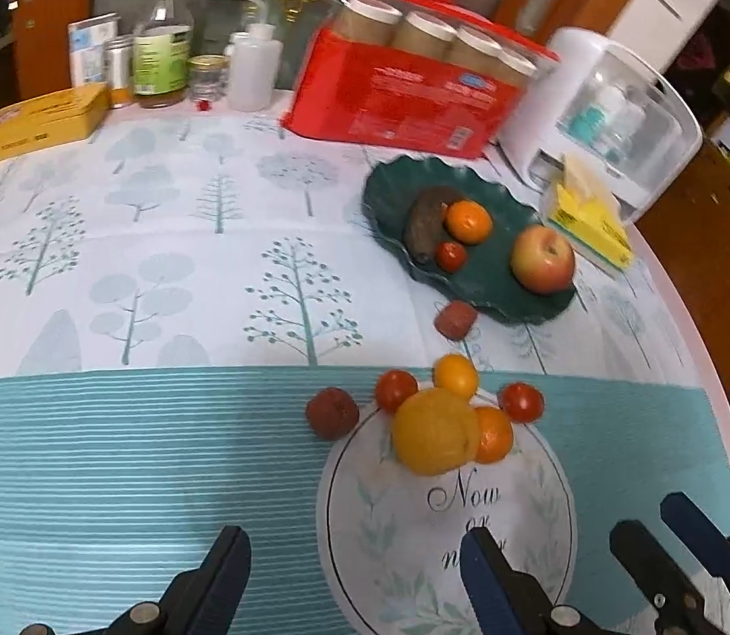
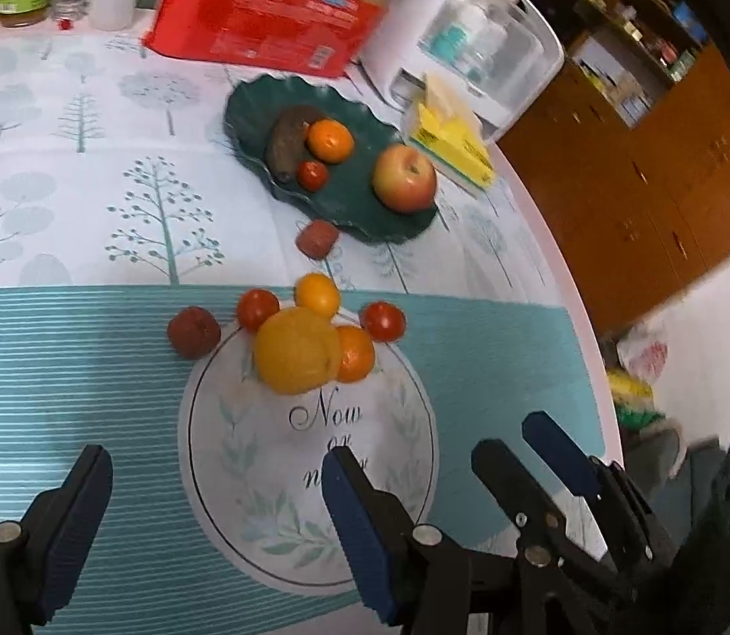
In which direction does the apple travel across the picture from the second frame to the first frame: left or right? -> Right
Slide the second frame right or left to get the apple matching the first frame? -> Right
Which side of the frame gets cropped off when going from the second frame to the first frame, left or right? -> Right
